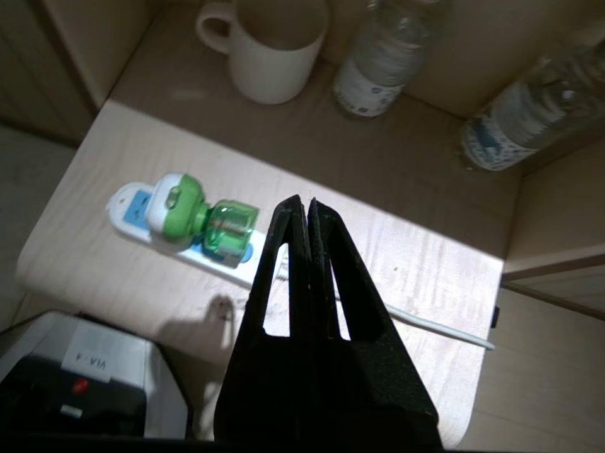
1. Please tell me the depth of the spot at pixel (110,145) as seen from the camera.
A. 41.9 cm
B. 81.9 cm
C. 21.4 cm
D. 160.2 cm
A
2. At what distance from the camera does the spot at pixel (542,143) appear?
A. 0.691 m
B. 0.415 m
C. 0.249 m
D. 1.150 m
B
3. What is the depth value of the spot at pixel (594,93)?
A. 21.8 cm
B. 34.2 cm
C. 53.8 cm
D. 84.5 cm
B
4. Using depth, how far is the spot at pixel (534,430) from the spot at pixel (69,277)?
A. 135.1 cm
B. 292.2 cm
A
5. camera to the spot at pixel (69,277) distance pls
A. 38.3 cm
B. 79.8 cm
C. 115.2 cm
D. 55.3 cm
A
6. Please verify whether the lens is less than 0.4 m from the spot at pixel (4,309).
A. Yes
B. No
B
